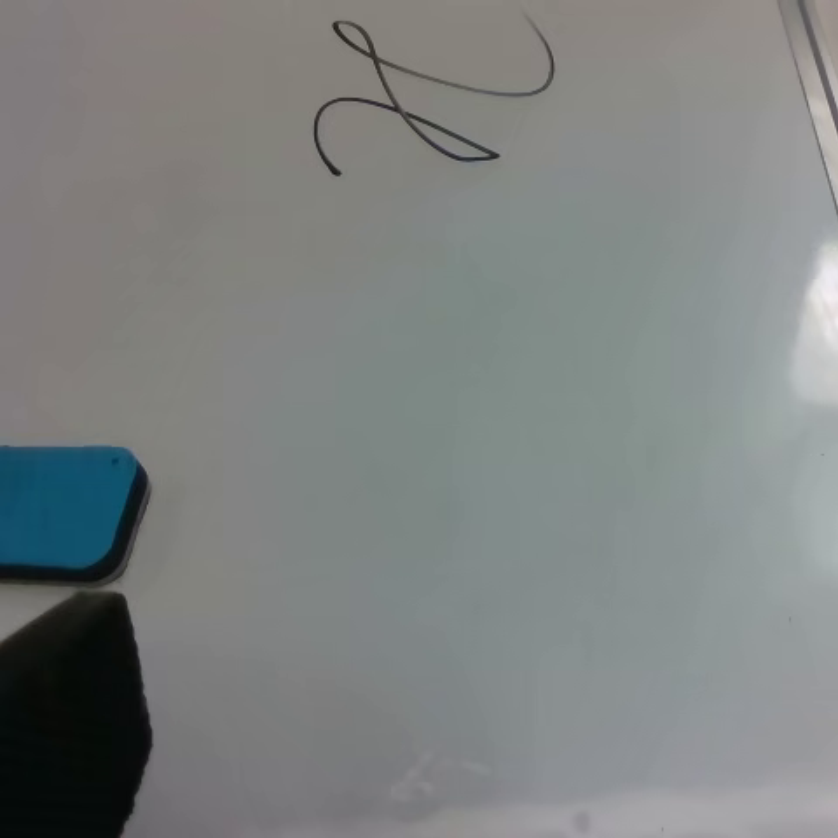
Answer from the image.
The depth of the eraser at [68, 510] is 42 cm.
Relative to the jaws, the side-to-side position of the eraser at [68, 510] is 19 cm left.
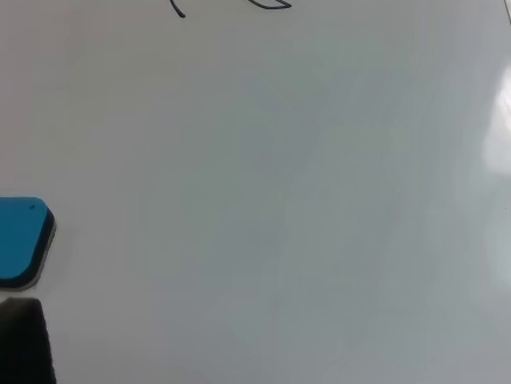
The depth of the eraser is 41 cm.
Relative to the jaws, the side-to-side position of the eraser is 19 cm left.
